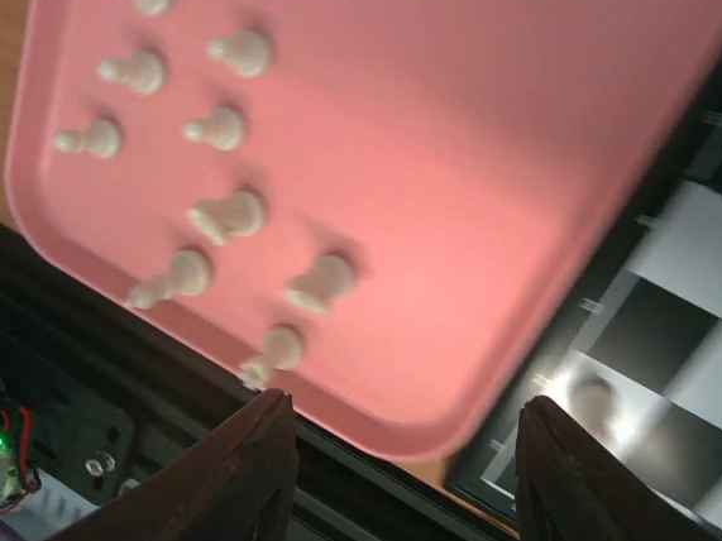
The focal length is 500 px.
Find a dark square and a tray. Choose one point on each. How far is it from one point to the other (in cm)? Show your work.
Dark square: pixel (655, 329), depth ≈ 15.5 cm
Tray: pixel (464, 104), depth ≈ 16.4 cm
Difference in the image plane ≈ 9.4 cm
Depth difference = 16.4 - 15.5 = 0.9 cm
Distance = sqrt(difference in the image plane^2 + depth difference^2) = sqrt(9.4^2 + 0.9^2) = 9.4 cm
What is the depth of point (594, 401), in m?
0.160
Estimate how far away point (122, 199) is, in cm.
20.9
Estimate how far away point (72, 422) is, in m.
0.247
